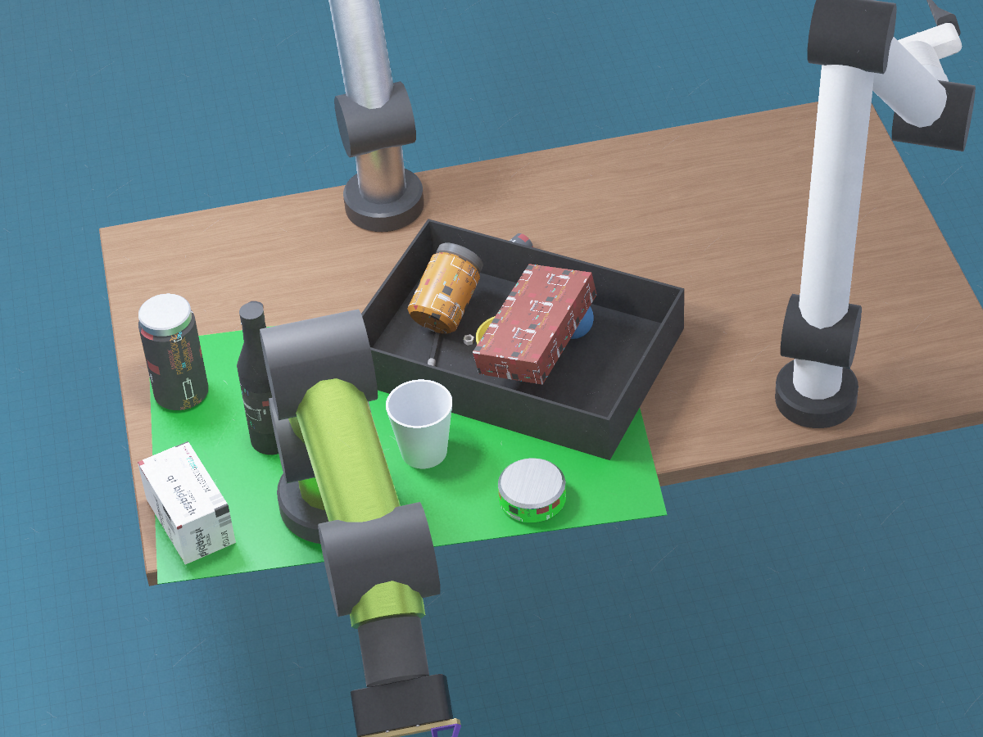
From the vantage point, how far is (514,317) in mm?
2944

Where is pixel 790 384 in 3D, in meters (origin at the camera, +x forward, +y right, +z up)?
(2.913, 0.388, -0.021)

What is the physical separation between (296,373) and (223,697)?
105.5cm

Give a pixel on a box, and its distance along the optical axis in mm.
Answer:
(535,323), 2925 mm

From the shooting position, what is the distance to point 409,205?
319.9cm

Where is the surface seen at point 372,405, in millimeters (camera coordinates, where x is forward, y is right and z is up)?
(2970, -158, -49)

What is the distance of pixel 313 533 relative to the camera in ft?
9.15

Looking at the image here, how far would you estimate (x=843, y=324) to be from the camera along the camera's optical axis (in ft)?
9.20

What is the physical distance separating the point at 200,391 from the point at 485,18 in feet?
6.05

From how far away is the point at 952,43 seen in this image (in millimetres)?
2858

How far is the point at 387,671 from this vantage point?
243.6 cm

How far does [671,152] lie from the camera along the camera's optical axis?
3.31m

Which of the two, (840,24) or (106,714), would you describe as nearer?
(840,24)

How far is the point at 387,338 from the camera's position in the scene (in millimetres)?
3054

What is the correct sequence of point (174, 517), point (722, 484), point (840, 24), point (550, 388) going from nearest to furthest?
point (840, 24)
point (174, 517)
point (550, 388)
point (722, 484)

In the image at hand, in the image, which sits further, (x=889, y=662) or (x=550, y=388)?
(x=889, y=662)

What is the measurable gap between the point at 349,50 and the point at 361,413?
0.72 metres

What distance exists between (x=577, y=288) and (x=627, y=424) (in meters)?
0.20
